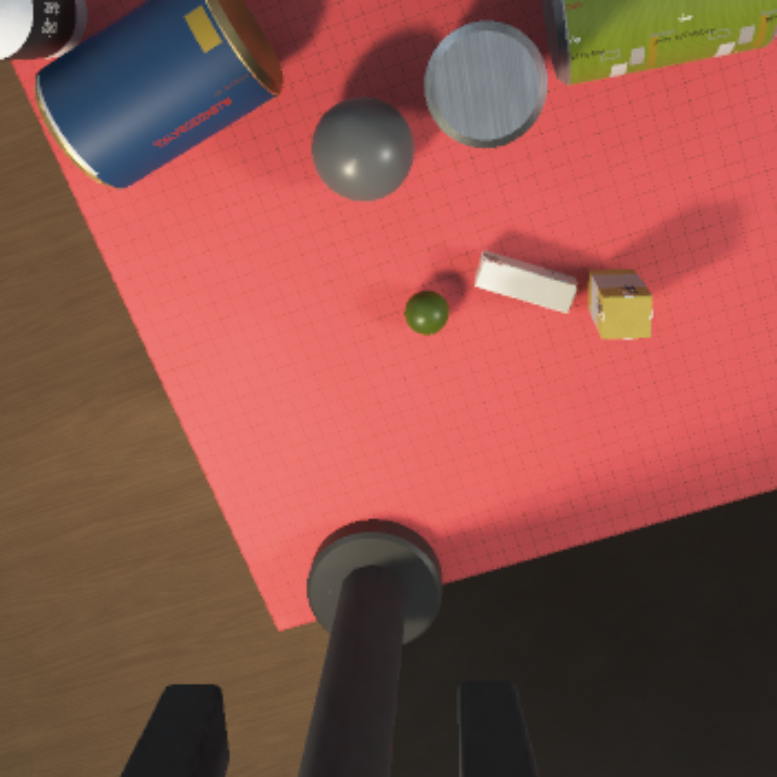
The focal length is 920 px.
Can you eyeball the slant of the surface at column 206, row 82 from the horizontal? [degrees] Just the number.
26
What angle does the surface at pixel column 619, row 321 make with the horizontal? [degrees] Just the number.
0
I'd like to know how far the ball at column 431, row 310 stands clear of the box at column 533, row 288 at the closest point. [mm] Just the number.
20
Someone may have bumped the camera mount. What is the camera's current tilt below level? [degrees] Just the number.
68
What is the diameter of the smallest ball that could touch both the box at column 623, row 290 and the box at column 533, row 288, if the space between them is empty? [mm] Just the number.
8
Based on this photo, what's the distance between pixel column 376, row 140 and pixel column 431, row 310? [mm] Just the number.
108
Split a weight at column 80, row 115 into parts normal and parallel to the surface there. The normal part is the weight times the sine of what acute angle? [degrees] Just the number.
86
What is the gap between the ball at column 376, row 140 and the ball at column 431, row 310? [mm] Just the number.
63
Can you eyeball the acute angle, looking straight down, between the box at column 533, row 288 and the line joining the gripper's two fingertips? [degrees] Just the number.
17
